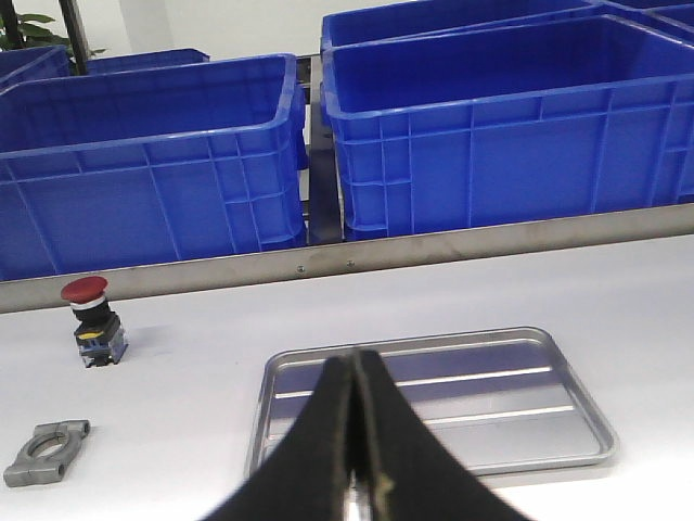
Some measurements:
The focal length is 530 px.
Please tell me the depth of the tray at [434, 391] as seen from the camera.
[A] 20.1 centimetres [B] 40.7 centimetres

B

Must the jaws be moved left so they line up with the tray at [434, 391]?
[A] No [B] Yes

A

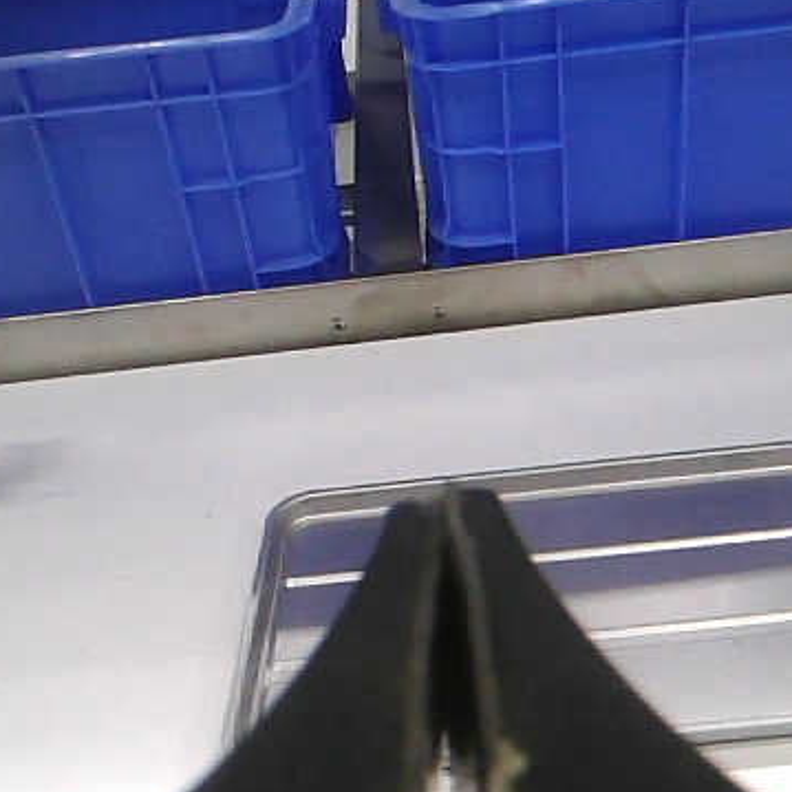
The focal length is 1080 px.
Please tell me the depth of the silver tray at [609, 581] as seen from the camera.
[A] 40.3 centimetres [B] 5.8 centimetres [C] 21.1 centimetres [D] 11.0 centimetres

A

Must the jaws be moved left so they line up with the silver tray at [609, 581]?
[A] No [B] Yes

A

